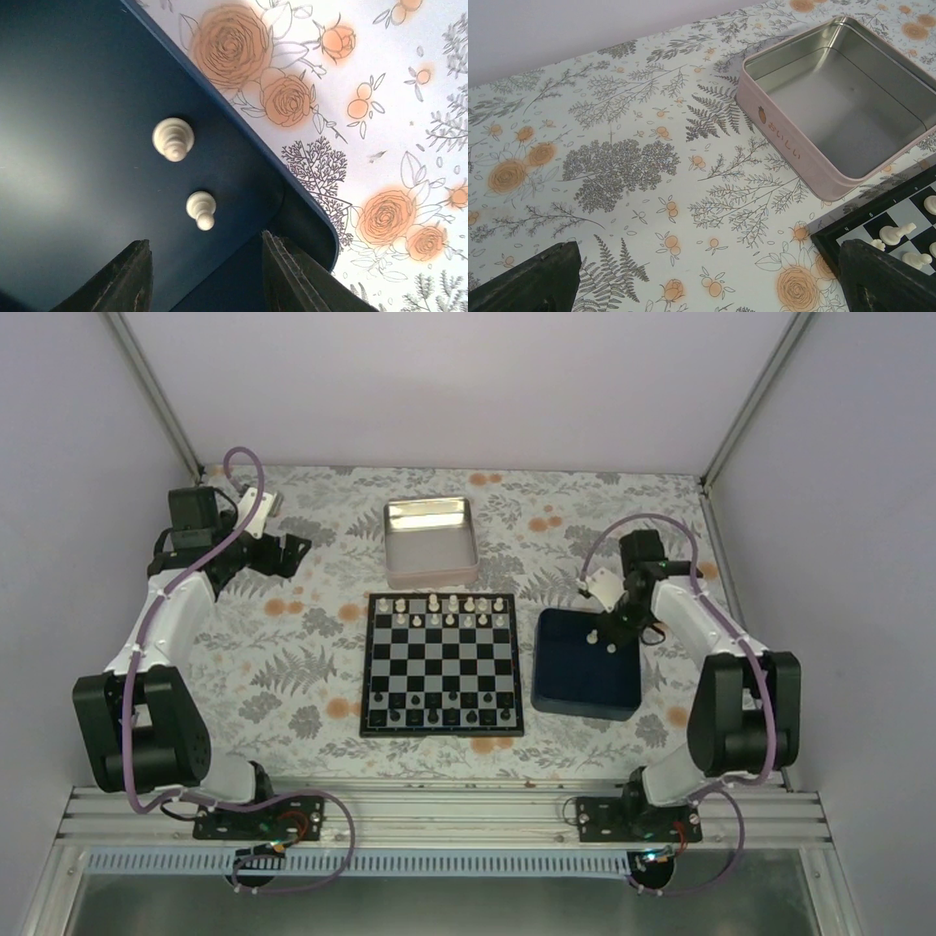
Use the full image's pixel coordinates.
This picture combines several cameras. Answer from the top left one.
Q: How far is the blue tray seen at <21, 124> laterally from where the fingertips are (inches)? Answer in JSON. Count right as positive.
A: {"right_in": -3.6}
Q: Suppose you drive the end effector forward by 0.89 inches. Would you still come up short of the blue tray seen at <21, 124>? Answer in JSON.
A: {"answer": true}
